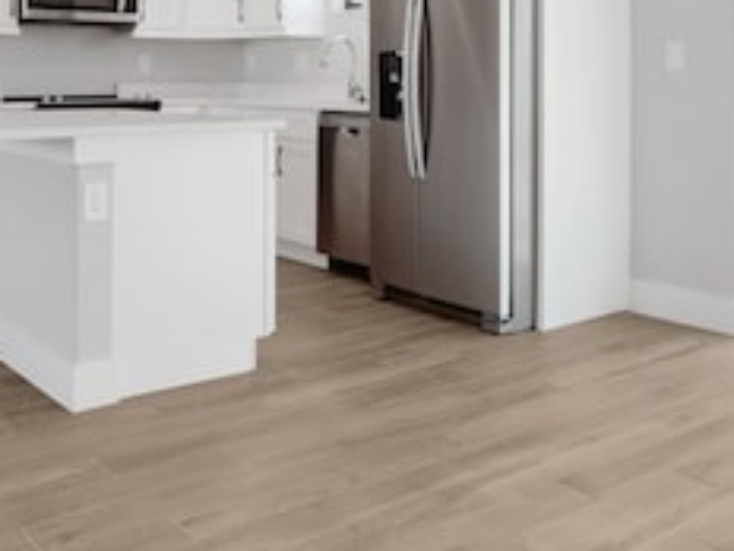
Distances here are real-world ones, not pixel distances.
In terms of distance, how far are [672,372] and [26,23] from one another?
4450 millimetres

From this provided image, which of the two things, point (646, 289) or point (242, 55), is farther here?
point (242, 55)

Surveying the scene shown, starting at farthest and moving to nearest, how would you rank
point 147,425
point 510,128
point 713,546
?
1. point 510,128
2. point 147,425
3. point 713,546

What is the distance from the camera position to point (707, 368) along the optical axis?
3.69 m

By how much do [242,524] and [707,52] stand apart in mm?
2790

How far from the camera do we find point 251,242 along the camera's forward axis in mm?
3616

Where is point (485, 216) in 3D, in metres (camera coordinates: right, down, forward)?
(0.51, -0.26, 4.24)

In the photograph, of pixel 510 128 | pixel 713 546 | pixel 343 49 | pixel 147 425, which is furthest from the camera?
pixel 343 49

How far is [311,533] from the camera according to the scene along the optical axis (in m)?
2.43

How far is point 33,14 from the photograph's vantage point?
5917mm

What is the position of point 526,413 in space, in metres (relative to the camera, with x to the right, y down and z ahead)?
(0.51, 0.42, 3.24)

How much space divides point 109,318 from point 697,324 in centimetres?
244

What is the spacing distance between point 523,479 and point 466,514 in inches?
10.5

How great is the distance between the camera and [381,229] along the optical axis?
15.7 feet

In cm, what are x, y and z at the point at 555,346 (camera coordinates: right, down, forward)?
(75, 26, 401)

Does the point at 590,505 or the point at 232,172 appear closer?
the point at 590,505

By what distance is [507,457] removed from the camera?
2.88 m

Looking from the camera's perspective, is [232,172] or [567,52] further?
[567,52]

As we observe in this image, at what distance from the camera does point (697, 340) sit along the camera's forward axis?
13.4ft

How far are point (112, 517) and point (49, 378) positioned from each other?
1.04 meters

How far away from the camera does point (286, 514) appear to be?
2.53 meters

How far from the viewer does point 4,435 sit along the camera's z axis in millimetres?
3078

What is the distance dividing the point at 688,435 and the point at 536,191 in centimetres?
146
